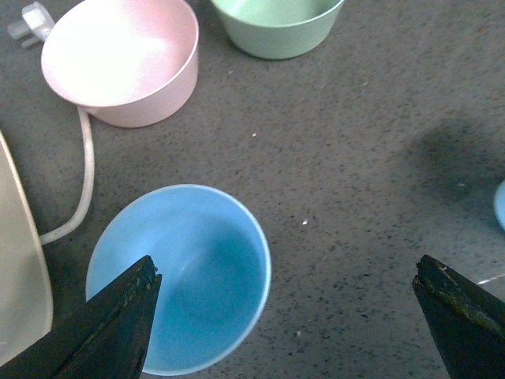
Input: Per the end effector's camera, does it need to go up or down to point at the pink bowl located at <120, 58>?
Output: up
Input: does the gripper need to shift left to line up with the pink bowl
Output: yes
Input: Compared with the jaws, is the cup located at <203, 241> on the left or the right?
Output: left
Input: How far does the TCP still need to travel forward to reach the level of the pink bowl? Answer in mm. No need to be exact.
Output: 231 millimeters
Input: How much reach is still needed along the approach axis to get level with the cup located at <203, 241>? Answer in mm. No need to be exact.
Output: 86 millimeters
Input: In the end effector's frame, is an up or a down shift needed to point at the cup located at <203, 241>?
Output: down
